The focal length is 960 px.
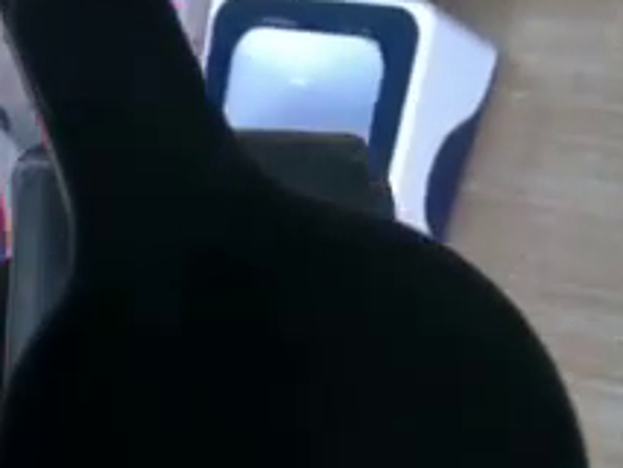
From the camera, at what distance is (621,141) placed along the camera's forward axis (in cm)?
36.5

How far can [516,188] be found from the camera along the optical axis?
1.238 ft

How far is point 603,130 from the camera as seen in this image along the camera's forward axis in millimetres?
368

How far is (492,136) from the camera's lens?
38.5cm

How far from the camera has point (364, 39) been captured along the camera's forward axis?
358mm

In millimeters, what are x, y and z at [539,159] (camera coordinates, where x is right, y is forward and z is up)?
(78, 376, 25)

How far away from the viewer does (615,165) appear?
36.4cm

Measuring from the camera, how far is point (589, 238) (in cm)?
36.3

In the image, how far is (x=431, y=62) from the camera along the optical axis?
1.167 feet

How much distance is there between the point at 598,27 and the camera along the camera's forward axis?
0.375 m
